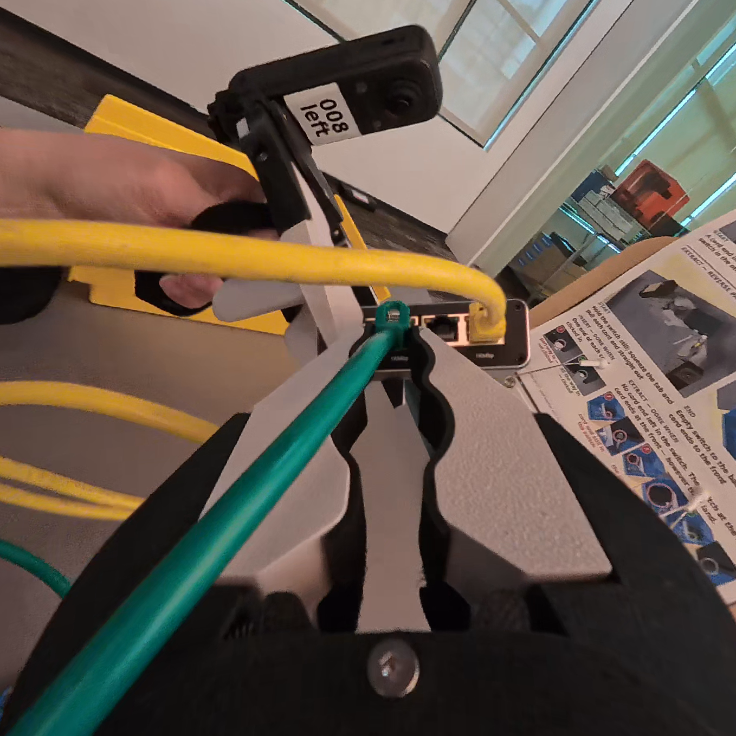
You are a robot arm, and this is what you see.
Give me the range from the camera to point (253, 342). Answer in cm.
48.8
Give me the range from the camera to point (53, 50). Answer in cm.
217.7
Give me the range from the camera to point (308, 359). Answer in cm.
25.6
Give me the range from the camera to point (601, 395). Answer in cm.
40.0
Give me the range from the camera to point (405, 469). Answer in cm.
48.5
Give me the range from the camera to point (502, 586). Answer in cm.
6.4
